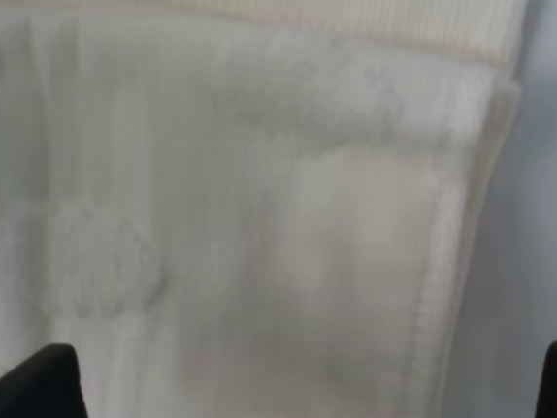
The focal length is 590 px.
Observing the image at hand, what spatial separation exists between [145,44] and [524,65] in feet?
0.290

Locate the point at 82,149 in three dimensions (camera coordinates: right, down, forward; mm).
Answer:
(-52, -16, 159)

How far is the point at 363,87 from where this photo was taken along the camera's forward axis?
137 mm

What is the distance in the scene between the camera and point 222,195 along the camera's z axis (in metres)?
0.153

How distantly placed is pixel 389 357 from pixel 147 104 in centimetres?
9.1

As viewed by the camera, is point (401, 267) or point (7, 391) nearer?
point (7, 391)

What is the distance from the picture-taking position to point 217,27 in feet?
0.467

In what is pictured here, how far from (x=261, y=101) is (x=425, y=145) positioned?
4.0cm

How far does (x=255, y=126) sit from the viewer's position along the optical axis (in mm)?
145

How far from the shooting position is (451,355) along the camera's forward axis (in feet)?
0.512

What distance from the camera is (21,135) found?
0.527 feet

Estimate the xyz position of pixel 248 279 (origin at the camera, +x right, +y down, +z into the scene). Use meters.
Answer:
(-0.008, 0.019, 0.158)

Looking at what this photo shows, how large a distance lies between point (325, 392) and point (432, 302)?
4.0 centimetres

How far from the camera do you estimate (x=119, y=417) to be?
0.580 feet

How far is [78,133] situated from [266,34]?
57 mm

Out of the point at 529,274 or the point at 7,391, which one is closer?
the point at 7,391

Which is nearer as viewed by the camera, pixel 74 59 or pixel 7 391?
pixel 7 391

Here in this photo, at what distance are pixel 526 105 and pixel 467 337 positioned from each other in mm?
60

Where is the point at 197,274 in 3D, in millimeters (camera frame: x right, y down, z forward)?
(-22, 18, 160)

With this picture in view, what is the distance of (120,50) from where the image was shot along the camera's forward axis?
147 millimetres

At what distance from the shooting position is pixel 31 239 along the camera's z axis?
0.167 meters
